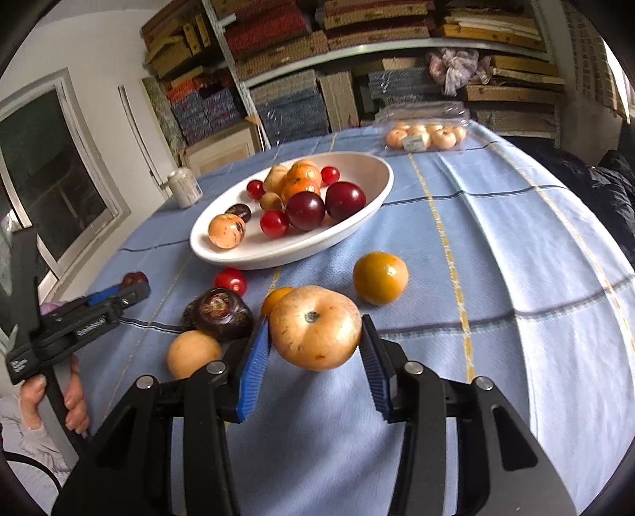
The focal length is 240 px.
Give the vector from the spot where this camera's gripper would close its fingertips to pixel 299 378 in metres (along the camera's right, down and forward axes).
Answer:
(-0.011, 0.040, 0.018)

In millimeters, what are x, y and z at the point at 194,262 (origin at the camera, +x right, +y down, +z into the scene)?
(-161, 2, 302)

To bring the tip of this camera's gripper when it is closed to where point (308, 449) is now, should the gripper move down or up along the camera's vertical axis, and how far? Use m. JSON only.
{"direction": "down", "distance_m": 0.070}

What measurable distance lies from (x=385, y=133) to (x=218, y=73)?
1662 mm

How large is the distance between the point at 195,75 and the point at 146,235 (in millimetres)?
1485

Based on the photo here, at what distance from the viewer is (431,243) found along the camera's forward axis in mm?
200

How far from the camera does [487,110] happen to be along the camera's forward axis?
0.830 m

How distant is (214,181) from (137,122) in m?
1.219

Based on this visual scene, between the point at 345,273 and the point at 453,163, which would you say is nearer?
the point at 345,273

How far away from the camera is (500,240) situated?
172 millimetres

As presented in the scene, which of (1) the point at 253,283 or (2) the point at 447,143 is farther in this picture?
(2) the point at 447,143

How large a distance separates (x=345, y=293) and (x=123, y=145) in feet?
5.421

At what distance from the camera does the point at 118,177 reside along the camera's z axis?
1.052 m

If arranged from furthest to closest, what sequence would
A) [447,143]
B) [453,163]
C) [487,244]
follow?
1. [447,143]
2. [453,163]
3. [487,244]

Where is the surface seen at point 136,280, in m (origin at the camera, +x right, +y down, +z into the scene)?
(-0.187, 0.020, 0.209)

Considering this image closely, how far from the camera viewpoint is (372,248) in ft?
0.722

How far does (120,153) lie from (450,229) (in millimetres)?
1677

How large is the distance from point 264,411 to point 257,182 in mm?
315

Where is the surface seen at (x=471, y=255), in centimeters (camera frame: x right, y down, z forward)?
(13.3, -0.5, 17.5)

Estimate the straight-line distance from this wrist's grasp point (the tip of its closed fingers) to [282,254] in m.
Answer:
0.080

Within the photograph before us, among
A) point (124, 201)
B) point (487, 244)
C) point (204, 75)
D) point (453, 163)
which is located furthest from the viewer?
point (204, 75)

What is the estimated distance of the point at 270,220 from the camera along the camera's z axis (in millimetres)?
248

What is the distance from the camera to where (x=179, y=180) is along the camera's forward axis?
18.44 inches

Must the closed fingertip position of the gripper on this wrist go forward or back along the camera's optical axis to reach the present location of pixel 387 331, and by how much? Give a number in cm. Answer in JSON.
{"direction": "forward", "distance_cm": 2.5}

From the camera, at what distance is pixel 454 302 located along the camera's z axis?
151mm

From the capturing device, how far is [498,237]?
0.578ft

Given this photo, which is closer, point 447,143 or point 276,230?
point 276,230
